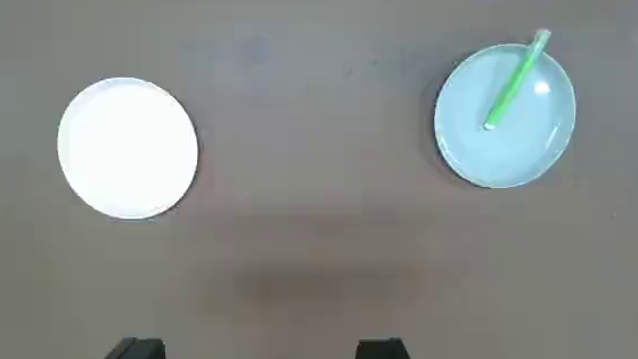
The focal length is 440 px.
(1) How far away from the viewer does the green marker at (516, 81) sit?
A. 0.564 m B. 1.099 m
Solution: A
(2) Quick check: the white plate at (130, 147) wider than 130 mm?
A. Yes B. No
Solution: A
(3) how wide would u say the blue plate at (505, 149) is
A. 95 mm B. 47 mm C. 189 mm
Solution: C
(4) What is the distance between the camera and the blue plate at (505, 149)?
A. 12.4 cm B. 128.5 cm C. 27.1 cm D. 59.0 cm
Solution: D
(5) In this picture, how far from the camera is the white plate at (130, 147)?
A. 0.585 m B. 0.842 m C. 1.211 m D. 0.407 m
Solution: A
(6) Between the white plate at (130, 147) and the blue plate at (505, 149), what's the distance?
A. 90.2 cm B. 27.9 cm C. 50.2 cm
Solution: C
